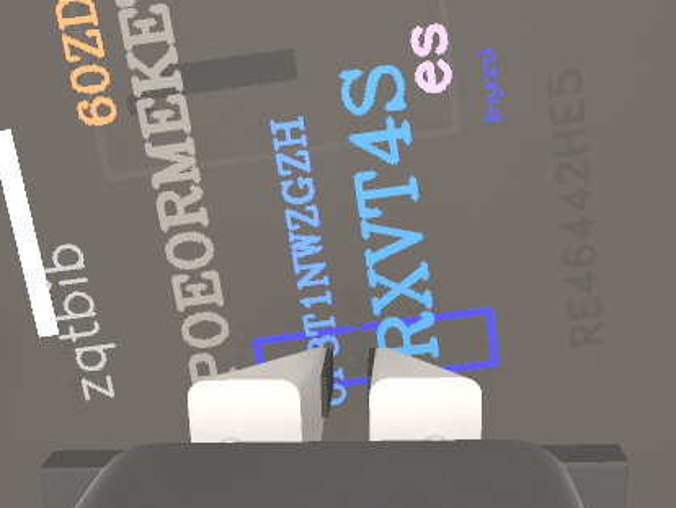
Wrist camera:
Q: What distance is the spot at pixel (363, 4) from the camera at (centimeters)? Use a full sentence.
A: Measured from the camera, the spot at pixel (363, 4) is 14 cm away.
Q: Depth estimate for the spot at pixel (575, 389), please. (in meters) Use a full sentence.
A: The camera sees the spot at pixel (575, 389) at a depth of 0.16 m.
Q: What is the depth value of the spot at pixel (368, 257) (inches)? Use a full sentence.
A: From the viewpoint of this photo, the spot at pixel (368, 257) is 6 in away.
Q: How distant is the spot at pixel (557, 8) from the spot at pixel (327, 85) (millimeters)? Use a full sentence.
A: As the crow flies, the spot at pixel (327, 85) to the spot at pixel (557, 8) is 57 mm.
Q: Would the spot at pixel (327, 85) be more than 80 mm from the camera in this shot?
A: Yes.
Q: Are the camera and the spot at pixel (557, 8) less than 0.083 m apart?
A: No.
